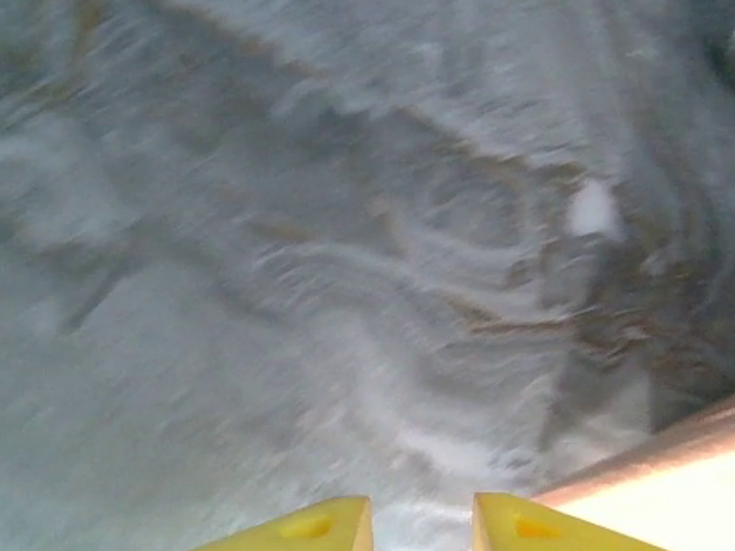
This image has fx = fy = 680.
Question: Need to know if the spot at pixel 641,114 is further from the camera than the spot at pixel 338,355. Reply YES or NO.
Answer: YES

Question: Need to know if the spot at pixel 679,173 is further from the camera than the spot at pixel 382,238. Reply YES or NO.
Answer: YES

Question: Need to know if the spot at pixel 119,0 is further from the camera than the spot at pixel 444,417. Reply YES or NO.
Answer: NO

